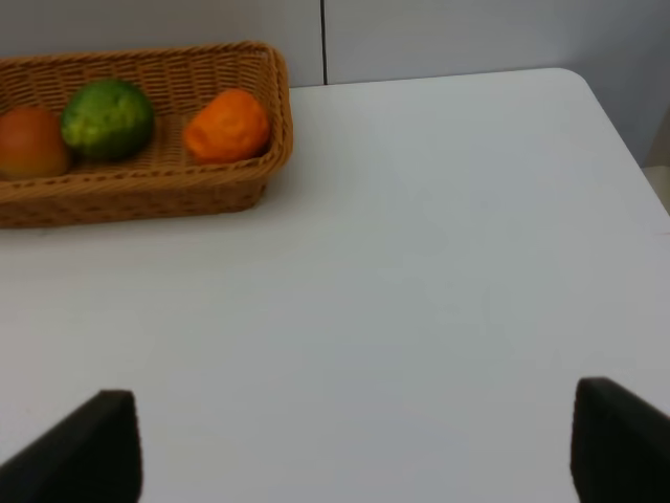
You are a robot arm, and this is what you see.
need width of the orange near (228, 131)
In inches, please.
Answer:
2.8 inches
